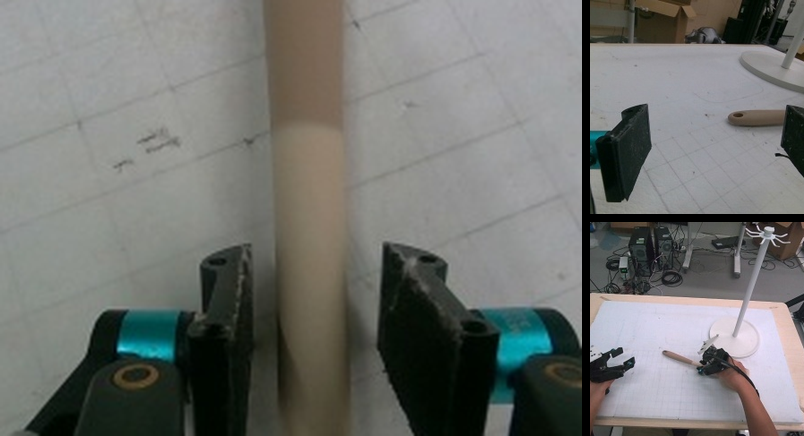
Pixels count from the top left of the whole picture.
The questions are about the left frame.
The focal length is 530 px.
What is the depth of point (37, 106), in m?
0.125
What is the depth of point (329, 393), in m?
0.087
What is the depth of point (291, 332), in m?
0.090
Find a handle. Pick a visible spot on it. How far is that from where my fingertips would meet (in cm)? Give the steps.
Where the fingertips would meet: at (304, 310), depth ≈ 11.2 cm
Handle: at (302, 222), depth ≈ 9.2 cm
Forward = object depth - fingertip depth = 9.2 - 11.2 = -2.0 cm
Right of the fingertips ≈ -0.2 cm
Down from the fingertips ≈ -1.7 cm
Total distance = √(forward² + right² + down²) = √((-2.0)² + (-0.2)² + (-1.7)²) = 2.6 cm
